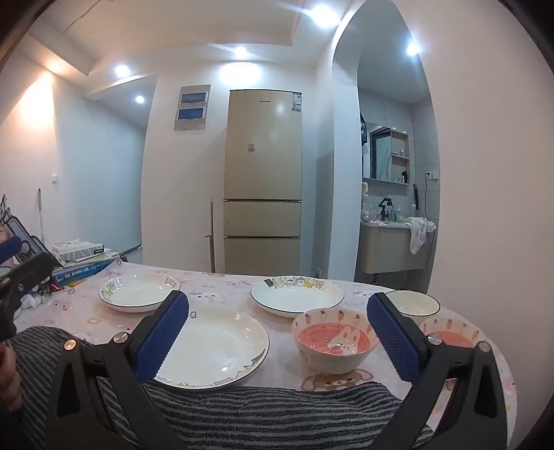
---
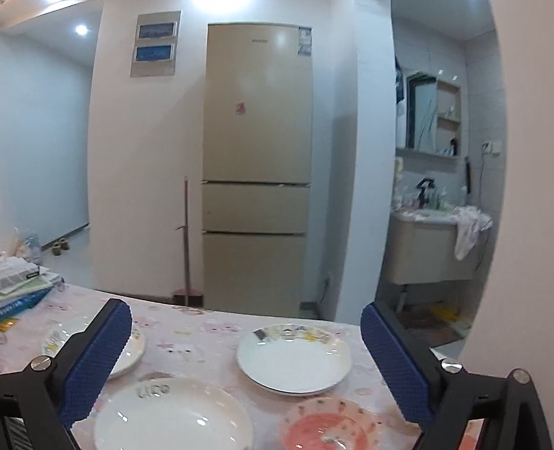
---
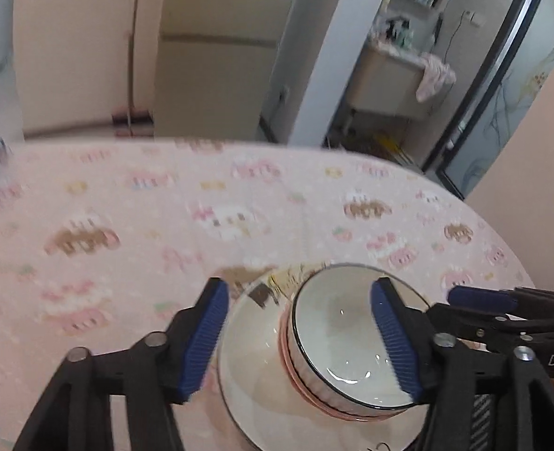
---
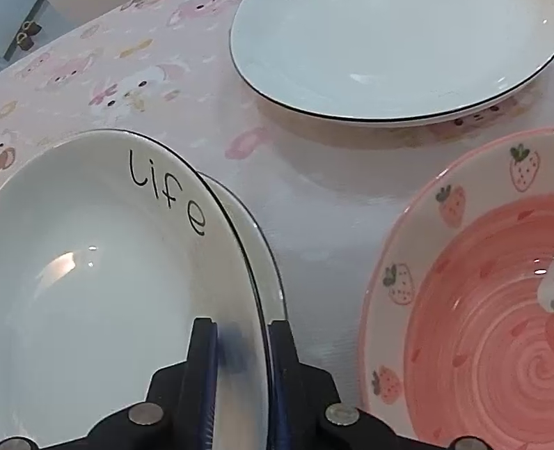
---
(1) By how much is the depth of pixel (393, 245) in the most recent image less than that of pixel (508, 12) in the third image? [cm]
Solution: 94.6 cm.
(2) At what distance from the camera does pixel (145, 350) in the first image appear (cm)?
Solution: 6.1 cm.
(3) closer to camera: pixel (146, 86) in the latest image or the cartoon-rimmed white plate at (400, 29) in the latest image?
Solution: The cartoon-rimmed white plate at (400, 29) in the latest image.
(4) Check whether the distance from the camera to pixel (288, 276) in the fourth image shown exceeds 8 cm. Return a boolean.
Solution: True
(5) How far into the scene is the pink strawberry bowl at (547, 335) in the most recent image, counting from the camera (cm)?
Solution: 12.8 cm.
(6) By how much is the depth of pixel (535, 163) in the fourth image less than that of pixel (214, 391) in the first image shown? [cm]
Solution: 5.5 cm.
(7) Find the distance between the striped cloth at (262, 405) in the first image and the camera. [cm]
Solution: 14.5 cm.
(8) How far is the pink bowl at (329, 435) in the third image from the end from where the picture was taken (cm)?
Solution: 31.0 cm.
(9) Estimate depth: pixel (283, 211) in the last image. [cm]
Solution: 20.5 cm.
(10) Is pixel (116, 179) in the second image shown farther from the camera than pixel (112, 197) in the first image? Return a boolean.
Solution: False
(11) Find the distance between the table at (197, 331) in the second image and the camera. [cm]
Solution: 55.8 cm.
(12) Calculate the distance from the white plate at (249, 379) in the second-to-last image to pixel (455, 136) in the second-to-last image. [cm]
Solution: 237.5 cm.
